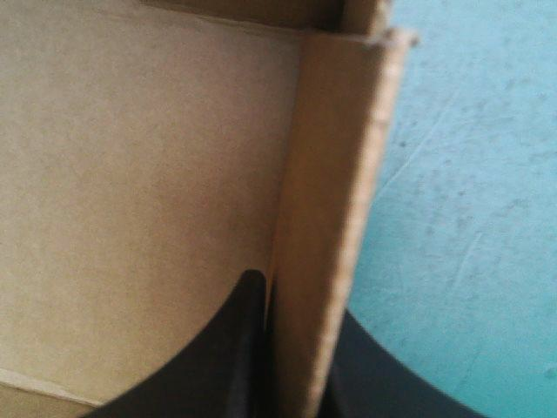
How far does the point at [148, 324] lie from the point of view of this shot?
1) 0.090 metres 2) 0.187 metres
2) 0.187 metres
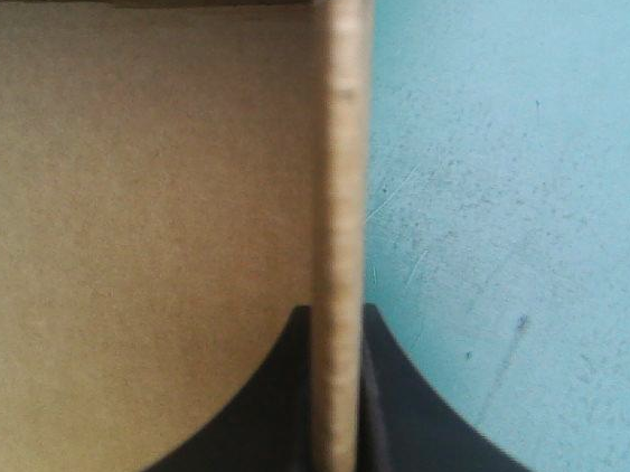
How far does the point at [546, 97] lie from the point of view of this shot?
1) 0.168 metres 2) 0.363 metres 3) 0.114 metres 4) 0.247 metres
2) 0.363 metres
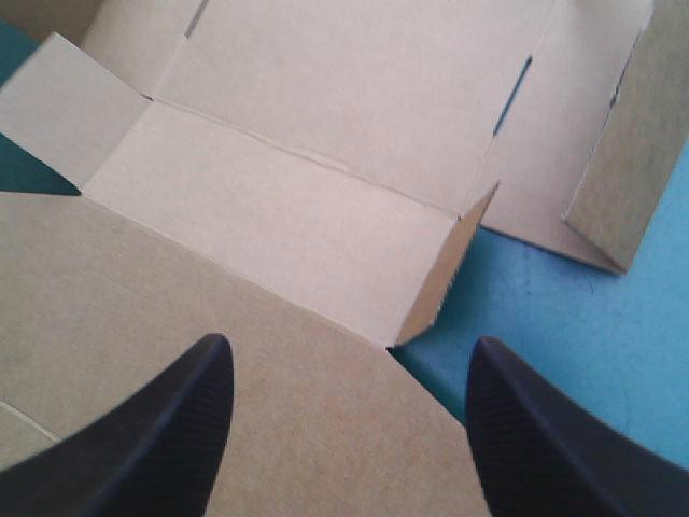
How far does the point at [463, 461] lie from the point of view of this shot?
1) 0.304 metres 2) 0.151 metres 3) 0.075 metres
1) 0.304 metres
